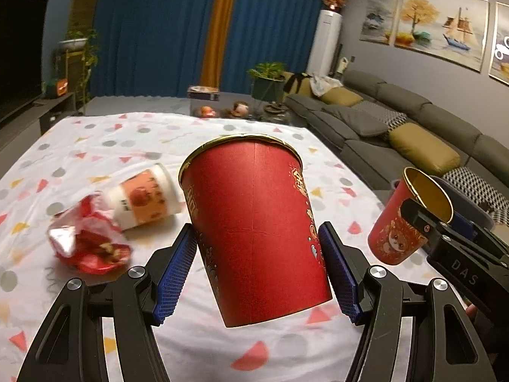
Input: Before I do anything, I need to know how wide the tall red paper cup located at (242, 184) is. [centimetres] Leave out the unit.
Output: 5.4
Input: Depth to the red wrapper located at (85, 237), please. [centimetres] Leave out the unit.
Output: 16.5
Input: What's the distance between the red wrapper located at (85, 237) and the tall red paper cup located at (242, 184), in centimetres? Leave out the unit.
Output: 17.9
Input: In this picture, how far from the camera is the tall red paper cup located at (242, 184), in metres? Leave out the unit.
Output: 0.097
